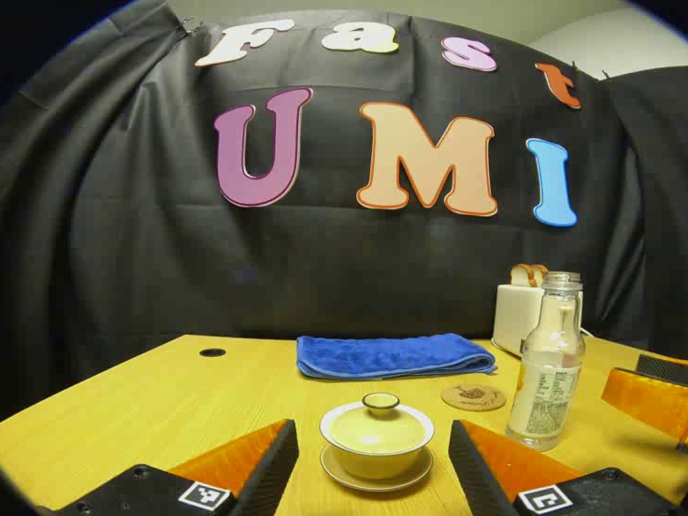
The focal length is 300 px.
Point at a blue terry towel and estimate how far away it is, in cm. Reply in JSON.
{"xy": [441, 354], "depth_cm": 47.8}
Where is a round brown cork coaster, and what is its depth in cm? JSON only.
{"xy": [471, 396], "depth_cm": 36.1}
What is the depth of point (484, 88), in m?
0.606
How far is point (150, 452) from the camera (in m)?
0.183
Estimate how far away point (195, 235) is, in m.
0.597
